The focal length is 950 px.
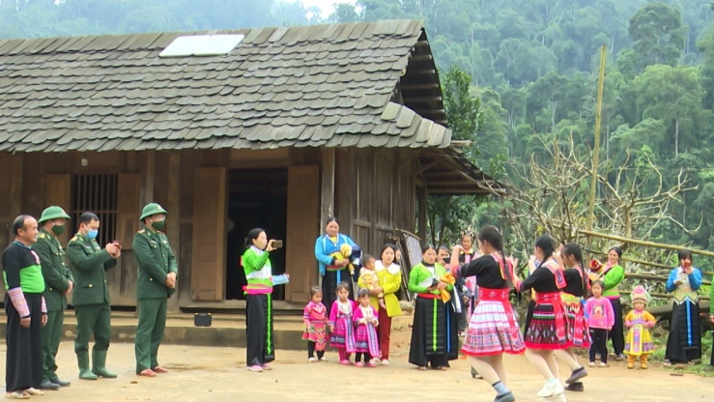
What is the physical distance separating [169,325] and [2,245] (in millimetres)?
3969

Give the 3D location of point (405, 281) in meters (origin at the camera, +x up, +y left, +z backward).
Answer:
(-1.37, -0.82, -16.08)

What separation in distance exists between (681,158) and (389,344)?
3911 cm

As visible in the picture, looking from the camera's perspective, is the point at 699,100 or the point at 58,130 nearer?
the point at 58,130

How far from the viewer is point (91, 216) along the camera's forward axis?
912cm

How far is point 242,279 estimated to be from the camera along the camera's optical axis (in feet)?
57.2

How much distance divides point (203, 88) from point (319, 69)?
6.03 feet

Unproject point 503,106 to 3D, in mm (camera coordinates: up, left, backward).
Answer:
(6337, -9883, -64090)

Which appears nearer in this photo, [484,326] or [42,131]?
[484,326]

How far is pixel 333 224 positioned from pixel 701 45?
5011 cm

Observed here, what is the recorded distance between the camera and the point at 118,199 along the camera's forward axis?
581 inches

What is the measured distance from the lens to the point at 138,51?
657 inches

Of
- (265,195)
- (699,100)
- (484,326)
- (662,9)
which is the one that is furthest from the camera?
(662,9)

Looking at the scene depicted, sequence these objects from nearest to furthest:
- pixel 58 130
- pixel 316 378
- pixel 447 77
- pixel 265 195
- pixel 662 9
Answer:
pixel 316 378, pixel 58 130, pixel 265 195, pixel 447 77, pixel 662 9

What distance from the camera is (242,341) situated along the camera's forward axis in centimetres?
1276

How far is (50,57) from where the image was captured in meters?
17.0

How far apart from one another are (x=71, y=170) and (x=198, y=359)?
5402mm

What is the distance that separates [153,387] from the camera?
27.8ft

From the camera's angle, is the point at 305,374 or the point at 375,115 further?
the point at 375,115

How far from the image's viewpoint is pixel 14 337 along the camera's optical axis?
7950 millimetres

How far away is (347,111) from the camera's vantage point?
43.3 ft

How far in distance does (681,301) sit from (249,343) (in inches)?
225

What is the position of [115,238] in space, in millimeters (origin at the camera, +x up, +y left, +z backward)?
(-583, 3789, -14788)
